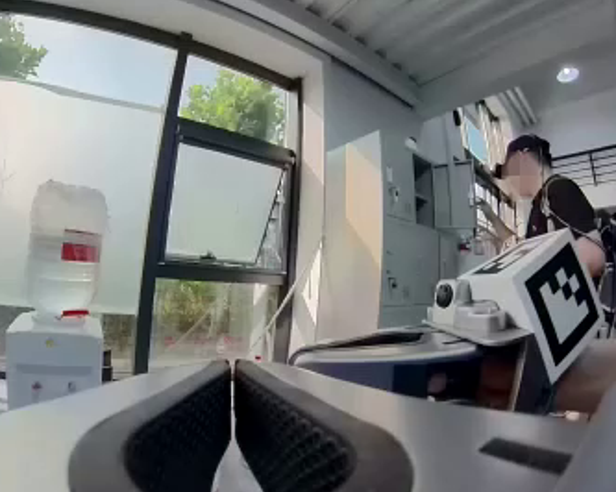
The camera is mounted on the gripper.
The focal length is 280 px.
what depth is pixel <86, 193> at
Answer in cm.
Approximately 71.9 cm.
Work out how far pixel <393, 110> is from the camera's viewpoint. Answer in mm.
Approximately 2427 mm.
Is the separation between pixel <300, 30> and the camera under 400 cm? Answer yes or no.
Yes.
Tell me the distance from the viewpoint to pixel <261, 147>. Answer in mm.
Approximately 1821 mm.
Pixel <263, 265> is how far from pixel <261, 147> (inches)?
Approximately 32.1 in.
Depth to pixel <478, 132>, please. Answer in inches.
Approximately 165.7 in.
